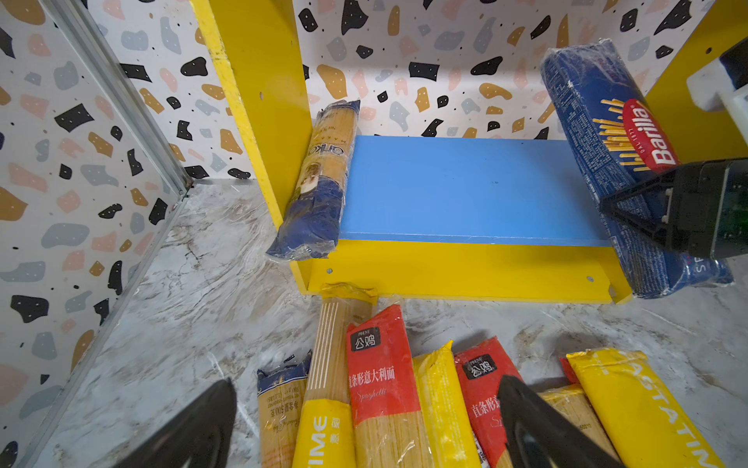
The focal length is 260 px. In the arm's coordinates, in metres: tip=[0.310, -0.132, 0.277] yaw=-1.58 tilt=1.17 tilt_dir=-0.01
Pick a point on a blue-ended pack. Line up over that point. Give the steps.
Blue-ended pack: at (621, 147)
Spot straight below the gripper: (362, 453)
Error right in the image: about 0.251 m
Error up in the image: about 0.212 m
Image right, in the arm's axes = (cos(yaw), sin(yaw)) = (cos(-1.58), sin(-1.58)) = (-0.009, -1.000)
Image up, in the arm's axes = (-sin(yaw), cos(yaw)) = (1.000, -0.009)
Move = error right * image right + error up * image up = 0.251 * (-0.009, -1.000) + 0.212 * (1.000, -0.009) = (0.210, -0.253) m
Goal = tip + move = (0.310, -0.132) + (0.210, -0.253) = (0.520, -0.385) m
Length of the move = sqrt(0.210^2 + (-0.253)^2) = 0.329 m
Already lined up (within 0.02 m)? 0.329 >= 0.02, so no
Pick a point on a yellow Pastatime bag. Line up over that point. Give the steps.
Yellow Pastatime bag: at (655, 437)
Spot straight below the gripper: (362, 453)
Error right in the image: about 0.300 m
Error up in the image: about 0.010 m
Image right, in the arm's axes = (cos(yaw), sin(yaw)) = (cos(-1.58), sin(-1.58)) = (-0.009, -1.000)
Image up, in the arm's axes = (-sin(yaw), cos(yaw)) = (1.000, -0.009)
Move = error right * image right + error up * image up = 0.300 * (-0.009, -1.000) + 0.010 * (1.000, -0.009) = (0.007, -0.300) m
Goal = tip + move = (0.310, -0.132) + (0.007, -0.300) = (0.317, -0.432) m
Length of the move = sqrt(0.007^2 + (-0.300)^2) = 0.300 m
Already lined up (within 0.02 m)? 0.300 >= 0.02, so no
